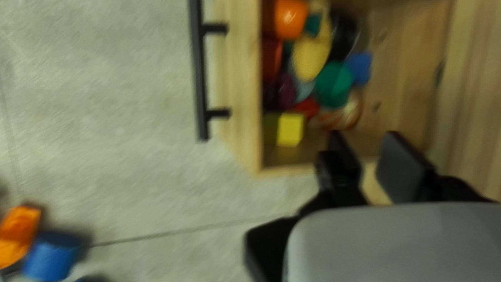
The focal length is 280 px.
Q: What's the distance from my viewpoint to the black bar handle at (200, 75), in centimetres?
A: Around 24.2 centimetres.
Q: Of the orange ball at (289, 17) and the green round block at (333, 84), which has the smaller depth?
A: The closer one is the orange ball.
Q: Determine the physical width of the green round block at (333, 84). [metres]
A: Something like 0.039 metres.
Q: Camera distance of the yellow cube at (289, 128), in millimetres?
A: Around 281 millimetres.
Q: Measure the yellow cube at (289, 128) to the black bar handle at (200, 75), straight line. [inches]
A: My estimate is 4.0 inches.
